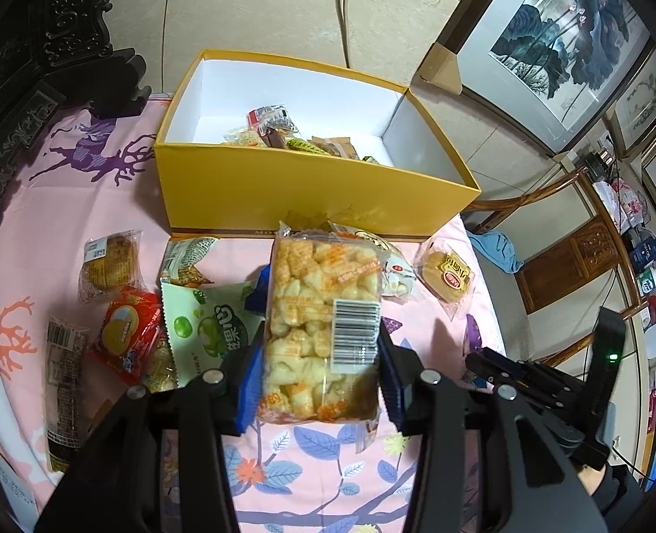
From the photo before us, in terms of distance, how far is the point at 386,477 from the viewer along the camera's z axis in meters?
0.20

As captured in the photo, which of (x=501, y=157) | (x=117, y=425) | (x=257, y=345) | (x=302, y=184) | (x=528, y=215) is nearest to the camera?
(x=117, y=425)

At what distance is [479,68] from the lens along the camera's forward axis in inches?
14.29

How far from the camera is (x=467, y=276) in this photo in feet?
1.04

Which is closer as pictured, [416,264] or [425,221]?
[425,221]

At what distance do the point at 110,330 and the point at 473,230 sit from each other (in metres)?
1.02

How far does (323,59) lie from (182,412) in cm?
51.4

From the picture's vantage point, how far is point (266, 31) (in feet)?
0.98

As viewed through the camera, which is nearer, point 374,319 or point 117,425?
point 117,425

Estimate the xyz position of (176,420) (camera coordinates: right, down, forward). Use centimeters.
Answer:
(-4.7, 4.9, 6.4)

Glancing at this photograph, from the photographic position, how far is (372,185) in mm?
228

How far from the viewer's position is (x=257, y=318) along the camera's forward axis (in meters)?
0.22

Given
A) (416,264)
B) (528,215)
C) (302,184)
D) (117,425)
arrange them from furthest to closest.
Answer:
(528,215) → (416,264) → (302,184) → (117,425)

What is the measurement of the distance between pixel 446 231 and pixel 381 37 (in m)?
0.36

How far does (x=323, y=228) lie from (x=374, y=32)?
1.244 ft

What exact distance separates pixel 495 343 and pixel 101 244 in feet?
1.63

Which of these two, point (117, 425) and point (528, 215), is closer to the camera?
point (117, 425)

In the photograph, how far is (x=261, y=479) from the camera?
17.3cm

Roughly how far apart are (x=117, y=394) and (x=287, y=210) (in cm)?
23.5

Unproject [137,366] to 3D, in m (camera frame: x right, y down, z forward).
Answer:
(-0.153, 0.082, 0.165)

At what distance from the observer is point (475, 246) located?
81.8 centimetres

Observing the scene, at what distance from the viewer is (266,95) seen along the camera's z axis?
33.1cm

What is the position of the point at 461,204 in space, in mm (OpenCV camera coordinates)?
(157, -71, 281)
